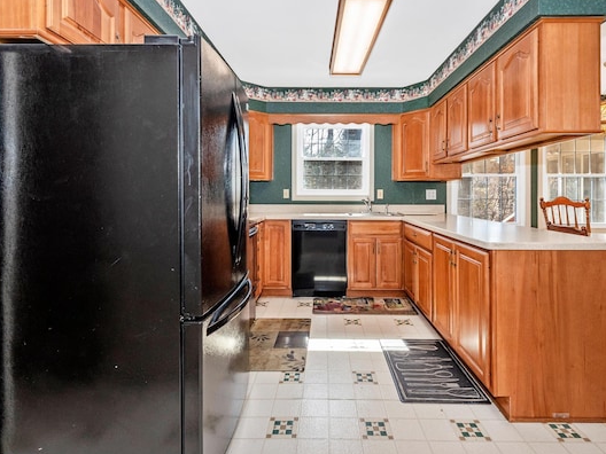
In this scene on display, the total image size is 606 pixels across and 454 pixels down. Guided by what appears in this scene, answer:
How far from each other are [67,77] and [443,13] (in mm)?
2378

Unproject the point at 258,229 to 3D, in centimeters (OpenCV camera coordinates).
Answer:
(-44, 2, 384)

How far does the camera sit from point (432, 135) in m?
4.05

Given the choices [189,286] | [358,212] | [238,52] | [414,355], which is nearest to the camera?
[189,286]

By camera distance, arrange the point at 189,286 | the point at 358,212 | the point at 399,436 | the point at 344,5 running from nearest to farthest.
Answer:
the point at 189,286 → the point at 399,436 → the point at 344,5 → the point at 358,212

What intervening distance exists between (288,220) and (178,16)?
2.19 meters

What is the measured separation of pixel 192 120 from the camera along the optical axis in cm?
126

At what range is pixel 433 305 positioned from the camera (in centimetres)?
292

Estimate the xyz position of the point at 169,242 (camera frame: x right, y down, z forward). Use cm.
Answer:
(-45, 5, 129)

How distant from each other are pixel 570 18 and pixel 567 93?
1.32 feet

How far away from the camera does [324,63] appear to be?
3.55 metres

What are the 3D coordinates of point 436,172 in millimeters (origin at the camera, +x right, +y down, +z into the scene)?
(1479, -606, 4122)

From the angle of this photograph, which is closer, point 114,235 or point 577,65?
point 114,235

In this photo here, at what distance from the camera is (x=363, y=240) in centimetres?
400

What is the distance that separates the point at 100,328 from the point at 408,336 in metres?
2.27

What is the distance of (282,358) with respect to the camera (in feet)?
8.59

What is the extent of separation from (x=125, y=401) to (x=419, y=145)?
378 cm

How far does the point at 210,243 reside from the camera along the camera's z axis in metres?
1.37

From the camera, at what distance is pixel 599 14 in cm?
194

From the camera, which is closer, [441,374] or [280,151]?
[441,374]

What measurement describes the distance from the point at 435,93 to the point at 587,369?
291cm

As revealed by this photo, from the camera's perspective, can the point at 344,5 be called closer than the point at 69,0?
No

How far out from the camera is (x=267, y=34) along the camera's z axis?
2935mm
